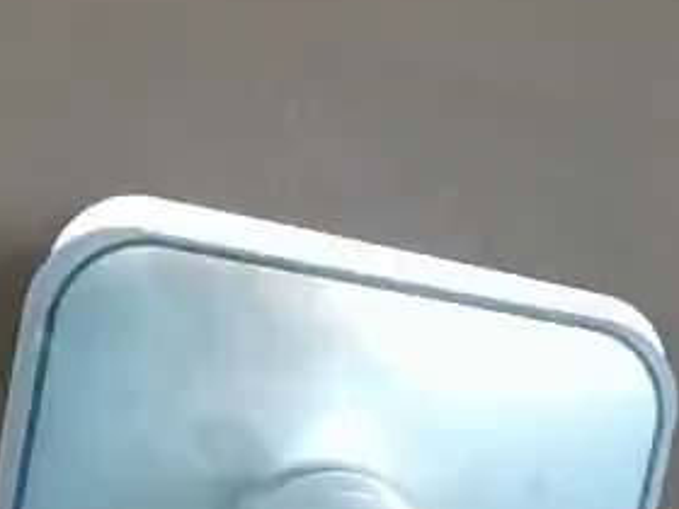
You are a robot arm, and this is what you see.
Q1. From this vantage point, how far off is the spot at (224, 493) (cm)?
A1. 19.7 centimetres

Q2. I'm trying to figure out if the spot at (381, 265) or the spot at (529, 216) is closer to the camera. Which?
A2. The spot at (381, 265)

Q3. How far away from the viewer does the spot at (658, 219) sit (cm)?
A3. 24.1 centimetres

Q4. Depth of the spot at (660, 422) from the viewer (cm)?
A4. 20.9 centimetres

